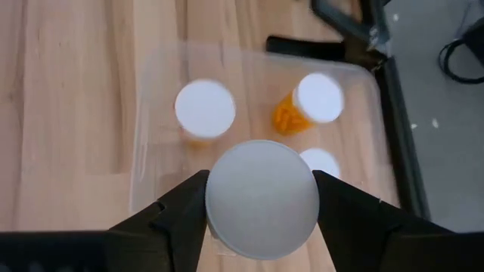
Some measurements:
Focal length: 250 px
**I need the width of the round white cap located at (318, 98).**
1.7 in.

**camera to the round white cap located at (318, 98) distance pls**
8.4 in.

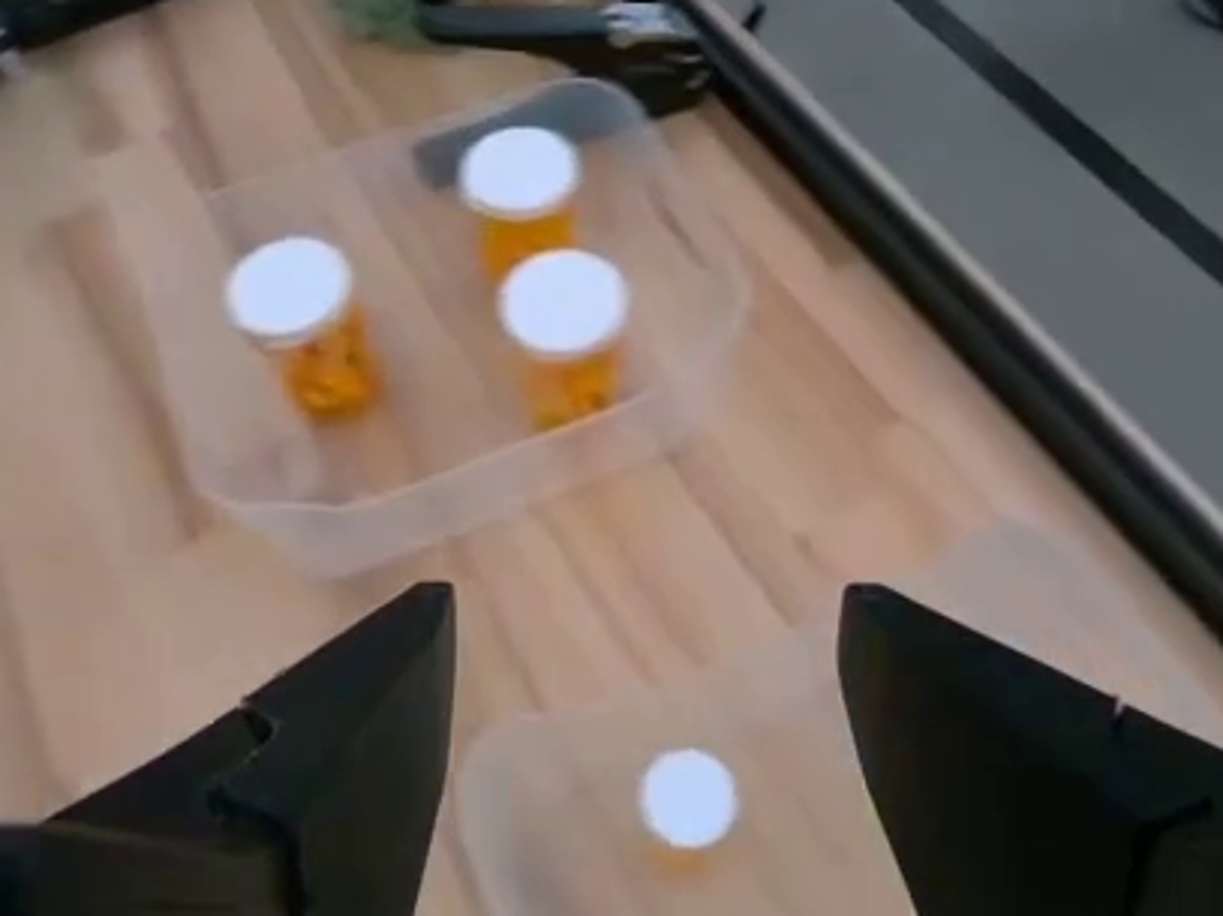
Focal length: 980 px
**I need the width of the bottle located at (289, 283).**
1.6 in.

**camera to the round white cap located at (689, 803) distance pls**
10.6 in.

